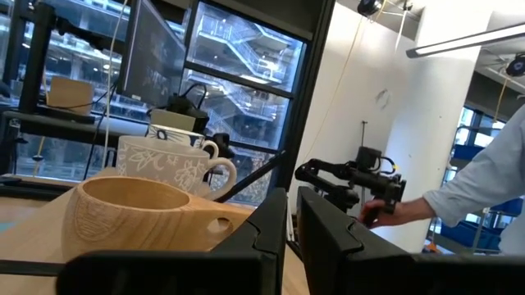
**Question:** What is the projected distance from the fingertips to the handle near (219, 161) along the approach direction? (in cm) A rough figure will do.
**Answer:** 22

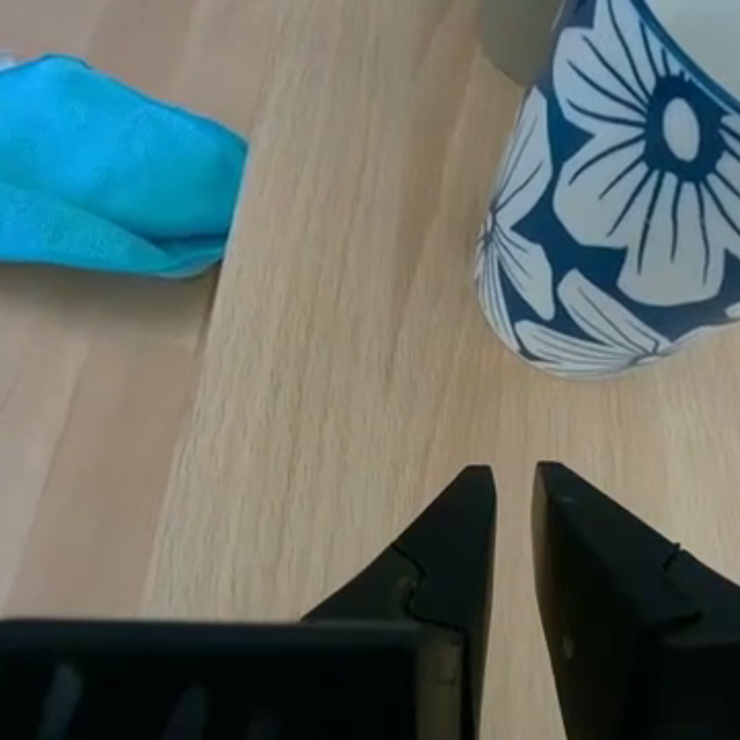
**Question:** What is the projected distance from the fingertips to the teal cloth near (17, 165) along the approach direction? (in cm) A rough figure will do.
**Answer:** 21

